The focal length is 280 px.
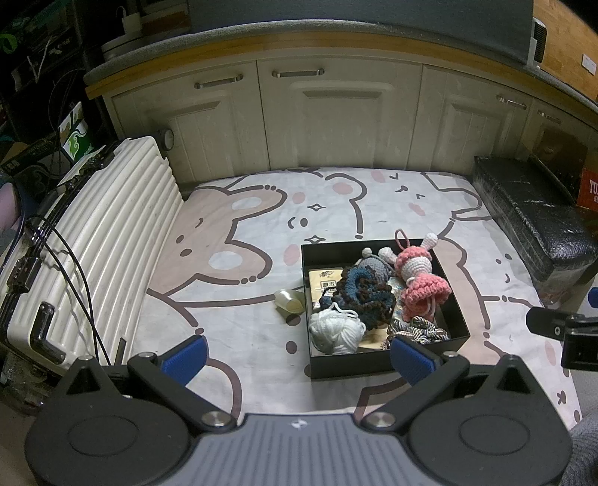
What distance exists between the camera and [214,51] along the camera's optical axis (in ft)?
1.269

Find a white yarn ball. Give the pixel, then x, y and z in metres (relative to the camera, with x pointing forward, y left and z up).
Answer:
[336, 332], at (0.288, -0.041, -0.063)

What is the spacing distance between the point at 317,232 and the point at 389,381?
0.969 feet

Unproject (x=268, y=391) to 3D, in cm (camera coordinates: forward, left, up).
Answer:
(32.4, 3.6, -14.7)

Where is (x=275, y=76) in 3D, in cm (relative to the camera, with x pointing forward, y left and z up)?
(45.8, 4.4, 39.5)

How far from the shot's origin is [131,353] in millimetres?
380

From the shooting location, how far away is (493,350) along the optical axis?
1.077 feet

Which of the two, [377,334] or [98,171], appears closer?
[377,334]

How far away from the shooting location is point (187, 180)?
654mm

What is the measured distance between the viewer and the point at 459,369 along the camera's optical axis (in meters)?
0.077

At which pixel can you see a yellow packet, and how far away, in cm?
[322,286], 39.2 cm

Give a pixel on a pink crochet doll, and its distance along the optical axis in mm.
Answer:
(418,279), 333 mm

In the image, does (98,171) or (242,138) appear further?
(242,138)

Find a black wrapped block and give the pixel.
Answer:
(535, 220)

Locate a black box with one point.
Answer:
(385,365)

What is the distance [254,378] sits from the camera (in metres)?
0.336

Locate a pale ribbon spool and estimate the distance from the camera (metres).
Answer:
(289,300), 0.384 metres

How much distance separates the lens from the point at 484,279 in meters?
0.419

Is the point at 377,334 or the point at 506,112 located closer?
the point at 377,334

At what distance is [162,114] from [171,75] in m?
0.102

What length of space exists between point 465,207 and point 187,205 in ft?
2.142

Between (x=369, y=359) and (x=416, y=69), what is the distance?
1.864 ft

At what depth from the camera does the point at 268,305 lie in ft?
1.352
